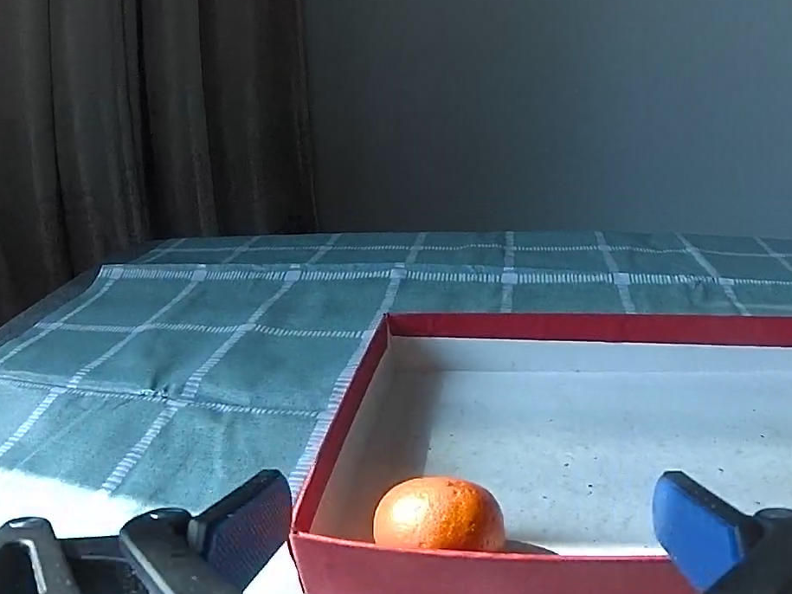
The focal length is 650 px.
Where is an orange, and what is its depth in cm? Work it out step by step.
Pixel: (429, 513)
Opposite edges: (375, 511), (501, 515)
Apparent size = √((501 − 375)² + (515 − 511)²) = 126 px
Actual size ≈ 4.2 cm
Distance = focal length × actual size / apparent size = 650 × 4.2 / 126 = 21.7 cm
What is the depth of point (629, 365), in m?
0.359
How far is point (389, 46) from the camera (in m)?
1.184
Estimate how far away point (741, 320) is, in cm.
35.6
